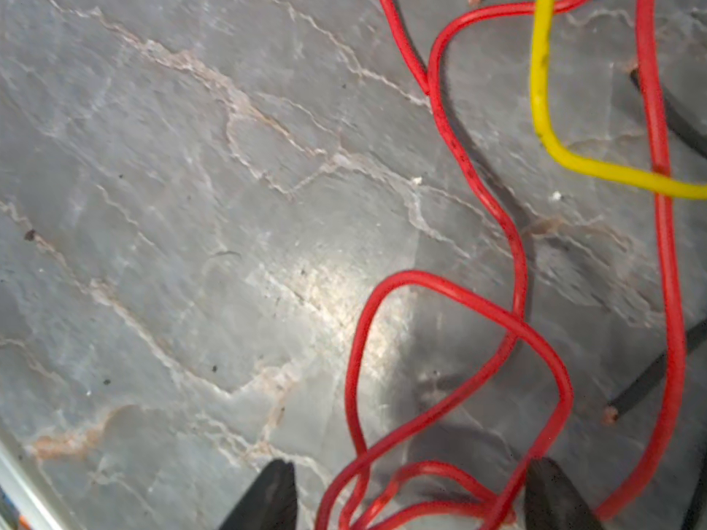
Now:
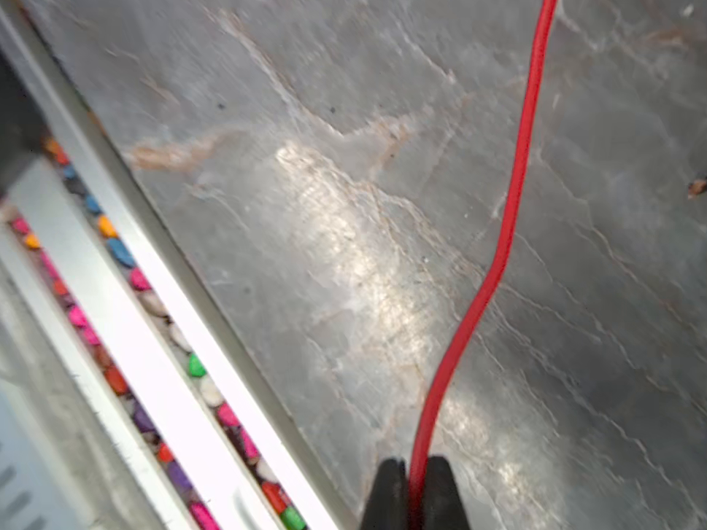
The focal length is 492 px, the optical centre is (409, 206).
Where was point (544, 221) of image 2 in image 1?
[459, 460]
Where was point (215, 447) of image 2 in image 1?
out of view
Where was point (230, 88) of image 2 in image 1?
[113, 360]
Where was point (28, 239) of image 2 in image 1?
out of view
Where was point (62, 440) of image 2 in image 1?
out of view
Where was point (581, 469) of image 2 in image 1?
out of view
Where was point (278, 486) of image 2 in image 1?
out of view
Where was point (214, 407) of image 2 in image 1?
out of view
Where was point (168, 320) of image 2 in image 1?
out of view
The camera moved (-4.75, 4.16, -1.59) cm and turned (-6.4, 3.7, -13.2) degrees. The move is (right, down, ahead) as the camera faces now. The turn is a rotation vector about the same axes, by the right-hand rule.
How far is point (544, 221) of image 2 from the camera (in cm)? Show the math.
Match in image 1: (459, 460)
Lens distortion: small, but non-square pixels can throw off triangulation
Depth by eye ≈ 14.4 cm
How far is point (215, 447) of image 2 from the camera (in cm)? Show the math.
Match in image 1: out of view, so can't triangulate
Depth by eye ≈ 17.4 cm
